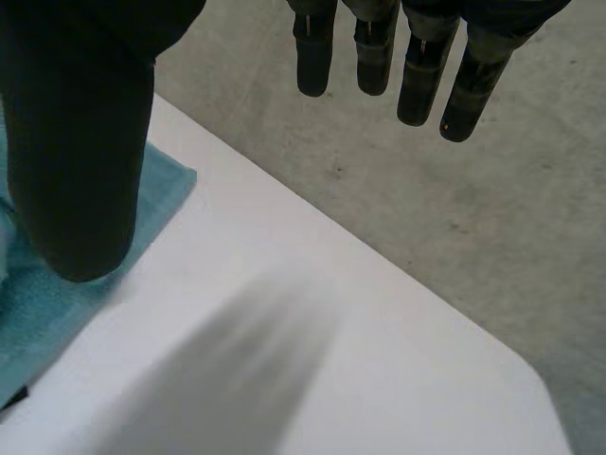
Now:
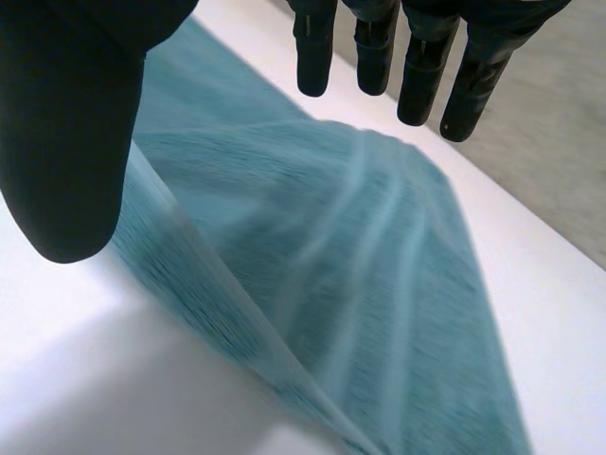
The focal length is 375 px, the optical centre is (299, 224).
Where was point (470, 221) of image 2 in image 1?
[333, 286]
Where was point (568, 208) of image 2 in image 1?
[426, 258]
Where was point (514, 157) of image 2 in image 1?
[372, 214]
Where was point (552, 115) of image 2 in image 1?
[398, 173]
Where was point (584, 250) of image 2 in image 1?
[446, 297]
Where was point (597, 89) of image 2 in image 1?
[429, 149]
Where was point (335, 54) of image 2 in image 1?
[190, 118]
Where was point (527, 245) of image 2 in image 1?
[392, 302]
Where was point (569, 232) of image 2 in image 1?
[430, 282]
